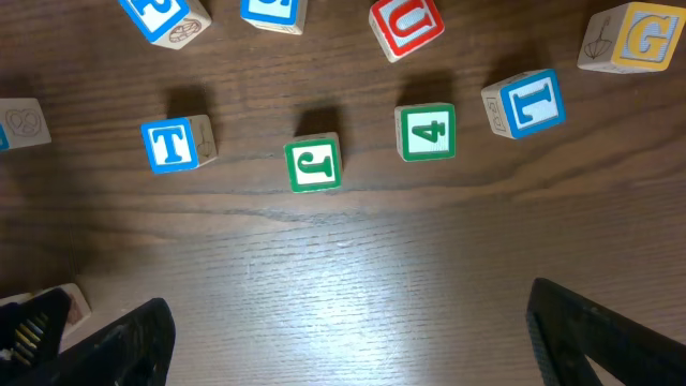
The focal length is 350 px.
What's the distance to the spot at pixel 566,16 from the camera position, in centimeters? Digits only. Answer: 20.4
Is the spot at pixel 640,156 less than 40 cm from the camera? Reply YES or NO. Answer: YES
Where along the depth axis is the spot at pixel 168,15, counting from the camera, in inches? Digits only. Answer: 7.3
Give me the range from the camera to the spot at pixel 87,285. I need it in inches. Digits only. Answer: 10.6
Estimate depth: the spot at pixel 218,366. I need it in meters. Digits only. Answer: 0.284
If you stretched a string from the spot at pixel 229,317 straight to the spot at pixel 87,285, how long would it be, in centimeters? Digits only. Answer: 11.4
